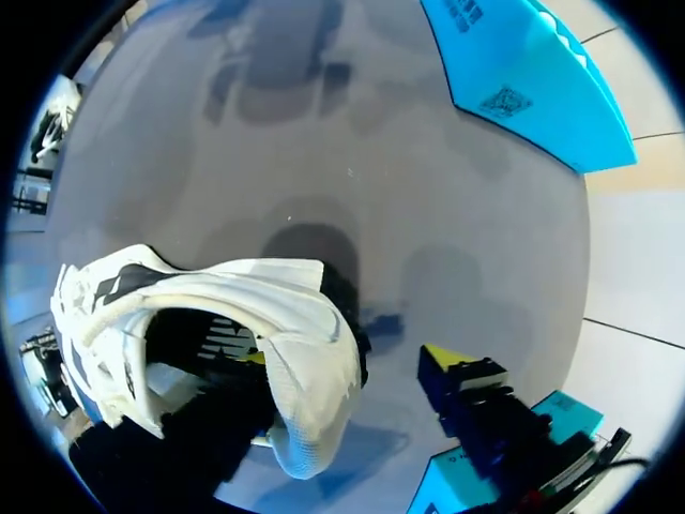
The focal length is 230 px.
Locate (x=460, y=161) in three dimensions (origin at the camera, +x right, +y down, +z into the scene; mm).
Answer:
(94, -93, 175)

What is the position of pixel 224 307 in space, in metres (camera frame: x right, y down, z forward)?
(-0.049, 0.016, 0.071)

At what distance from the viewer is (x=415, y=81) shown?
6.39 inches

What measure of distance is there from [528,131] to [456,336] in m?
0.25

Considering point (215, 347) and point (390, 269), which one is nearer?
point (215, 347)

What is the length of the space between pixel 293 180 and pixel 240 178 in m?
0.04

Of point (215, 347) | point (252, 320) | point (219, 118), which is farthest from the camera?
point (219, 118)

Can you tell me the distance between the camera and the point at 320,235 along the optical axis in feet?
0.52

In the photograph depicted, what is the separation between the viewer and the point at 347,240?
16.1cm

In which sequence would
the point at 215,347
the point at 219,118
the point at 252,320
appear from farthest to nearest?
the point at 219,118, the point at 215,347, the point at 252,320

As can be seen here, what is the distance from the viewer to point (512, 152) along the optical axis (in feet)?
0.62

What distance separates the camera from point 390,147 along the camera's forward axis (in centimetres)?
16.2

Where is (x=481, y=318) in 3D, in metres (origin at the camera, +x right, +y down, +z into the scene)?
(0.119, 0.053, 0.190)

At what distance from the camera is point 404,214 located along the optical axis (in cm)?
16.8

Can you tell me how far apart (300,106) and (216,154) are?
0.08 metres

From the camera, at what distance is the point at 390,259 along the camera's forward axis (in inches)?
6.63

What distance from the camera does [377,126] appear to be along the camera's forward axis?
15.9 centimetres

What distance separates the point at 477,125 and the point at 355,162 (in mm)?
144

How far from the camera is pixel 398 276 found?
17.0cm

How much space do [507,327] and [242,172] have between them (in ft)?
0.95

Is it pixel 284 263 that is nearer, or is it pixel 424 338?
pixel 284 263

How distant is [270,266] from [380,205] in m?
0.09
